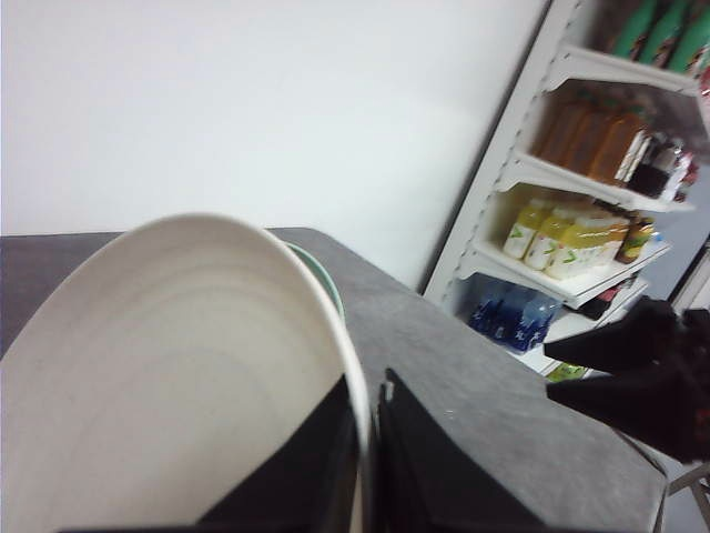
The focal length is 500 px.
Operator: Of pixel <345, 494> and pixel <417, 79>, which sits deeper in the scene?
Robot: pixel <417, 79>
Operator: Depth-wise, pixel <496, 234> or pixel <569, 33>: which comes first?
Robot: pixel <569, 33>
Operator: what depth is pixel <474, 284> at
Round it.
Robot: about 180 centimetres
Operator: depth of pixel <408, 361>
Round it.
Robot: about 74 centimetres
Operator: From the viewpoint of this shot, is pixel <435, 69> under 90 centimetres away? Return a boolean.
Robot: false
Operator: Can you estimate how far pixel <417, 79> is from pixel <569, 33>? Round it.
Robot: about 51 centimetres
Operator: How far are pixel <408, 361> and pixel <474, 284> from each other? Round it.
Robot: about 111 centimetres
